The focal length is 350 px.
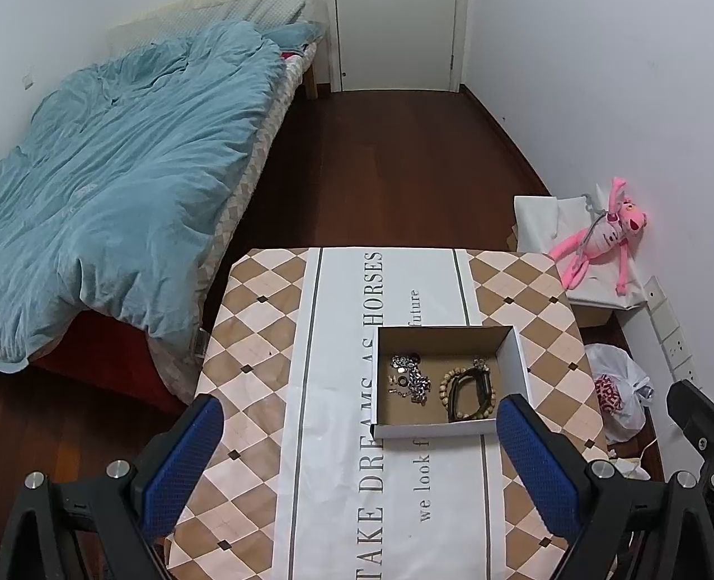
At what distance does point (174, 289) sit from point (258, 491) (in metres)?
0.306

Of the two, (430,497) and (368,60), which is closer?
(430,497)

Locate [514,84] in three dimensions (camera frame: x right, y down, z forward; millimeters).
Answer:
(800, -1050, 1389)

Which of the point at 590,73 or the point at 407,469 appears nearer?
the point at 407,469

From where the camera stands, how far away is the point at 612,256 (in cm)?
82.8

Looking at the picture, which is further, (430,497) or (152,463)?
(430,497)

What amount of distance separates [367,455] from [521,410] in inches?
12.91

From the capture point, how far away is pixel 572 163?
3.477 ft

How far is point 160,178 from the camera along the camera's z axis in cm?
50.4

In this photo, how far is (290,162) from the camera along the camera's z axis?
1.590m

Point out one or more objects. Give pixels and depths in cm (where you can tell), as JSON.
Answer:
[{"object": "closed door", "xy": [395, 1]}, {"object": "shallow cardboard box", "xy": [518, 365], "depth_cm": 37.4}, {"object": "checked cloth", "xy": [255, 365], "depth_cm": 45.4}, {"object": "blue duvet", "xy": [104, 186]}]

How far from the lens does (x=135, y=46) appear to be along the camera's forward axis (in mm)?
1550

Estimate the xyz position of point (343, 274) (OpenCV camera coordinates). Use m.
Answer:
(-0.022, -0.026, 0.550)

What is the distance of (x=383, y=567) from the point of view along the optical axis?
0.290 m

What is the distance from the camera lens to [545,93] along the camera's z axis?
3.686ft

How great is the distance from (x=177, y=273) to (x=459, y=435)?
454 mm

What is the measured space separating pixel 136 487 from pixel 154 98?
1424 millimetres

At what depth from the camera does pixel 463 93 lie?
2144 mm
